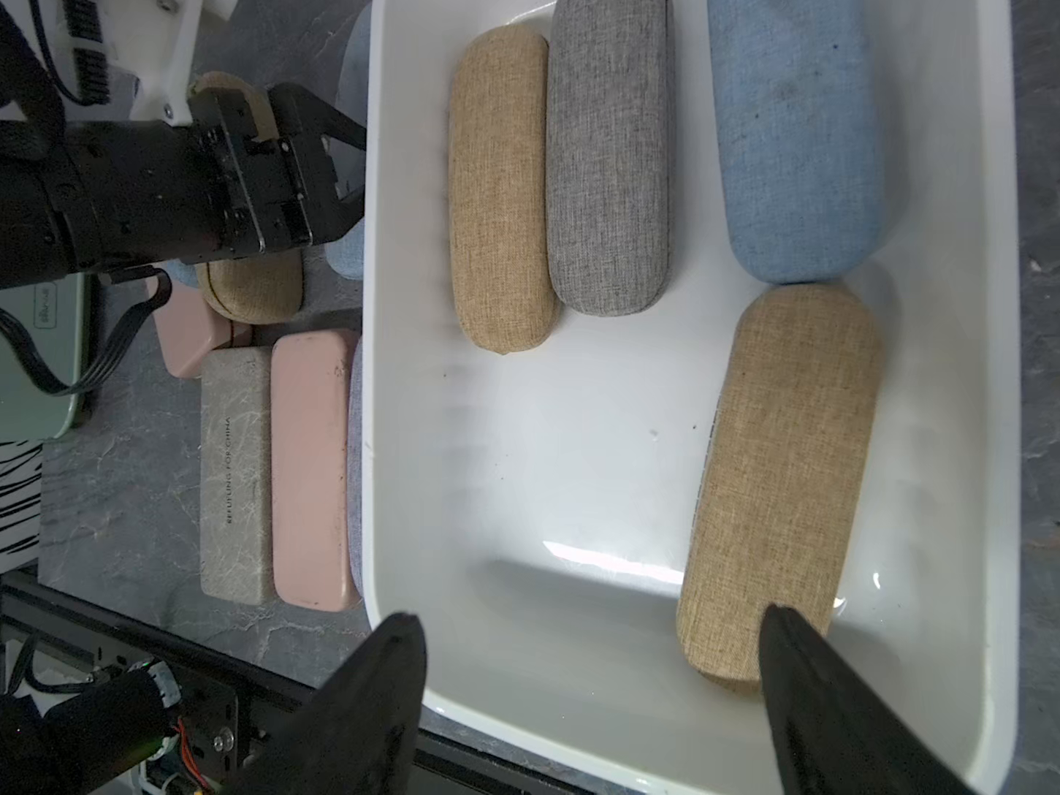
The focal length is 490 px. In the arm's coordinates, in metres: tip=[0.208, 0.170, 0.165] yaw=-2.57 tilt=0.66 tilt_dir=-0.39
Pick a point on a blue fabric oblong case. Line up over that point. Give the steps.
Blue fabric oblong case: pixel (792, 80)
Going straight down, the gripper lands at: (710, 505)
Gap right in the picture ~ 0.034 m
Gap up in the picture ~ 0.159 m
Picture right, in the arm's axes = (cos(yaw), sin(yaw)) = (cos(-2.57), sin(-2.57)) = (-0.841, -0.541)
Picture up, in the arm's axes = (-sin(yaw), cos(yaw)) = (0.541, -0.841)
Move = gap right * picture right + gap up * picture up = 0.034 * (-0.841, -0.541) + 0.159 * (0.541, -0.841) = (0.057, -0.152) m
Goal = tip + move = (0.208, 0.170) + (0.057, -0.152) = (0.265, 0.018) m
Distance to move = sqrt(0.057**2 + (-0.152)**2) = 0.162 m
Already lined up (within 0.02 m)? 0.162 >= 0.02, so no
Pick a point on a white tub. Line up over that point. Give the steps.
White tub: pixel (535, 458)
Going straight down, the gripper lands at: (710, 505)
Gap right in the picture ~ -0.103 m
Gap up in the picture ~ 0.008 m
Picture right, in the arm's axes = (cos(yaw), sin(yaw)) = (cos(-2.57), sin(-2.57)) = (-0.841, -0.541)
Picture up, in the arm's axes = (-sin(yaw), cos(yaw)) = (0.541, -0.841)
Move = gap right * picture right + gap up * picture up = -0.103 * (-0.841, -0.541) + 0.008 * (0.541, -0.841) = (0.091, 0.049) m
Goal = tip + move = (0.208, 0.170) + (0.091, 0.049) = (0.299, 0.219) m
Distance to move = sqrt(0.091**2 + 0.049**2) = 0.103 m
Already lined up (within 0.02 m)? 0.103 >= 0.02, so no
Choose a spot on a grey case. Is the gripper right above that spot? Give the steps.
Grey case: pixel (237, 552)
Going straight down, the gripper lands at: (710, 505)
Gap right in the picture ~ -0.316 m
Gap up in the picture ~ -0.060 m
Picture right, in the arm's axes = (cos(yaw), sin(yaw)) = (cos(-2.57), sin(-2.57)) = (-0.841, -0.541)
Picture up, in the arm's axes = (-sin(yaw), cos(yaw)) = (0.541, -0.841)
Move = gap right * picture right + gap up * picture up = -0.316 * (-0.841, -0.541) + (-0.060) * (0.541, -0.841) = (0.233, 0.221) m
Goal = tip + move = (0.208, 0.170) + (0.233, 0.221) = (0.441, 0.391) m
Distance to move = sqrt(0.233**2 + 0.221**2) = 0.321 m
Lined up (within 0.02 m)? 0.321 >= 0.02, so no
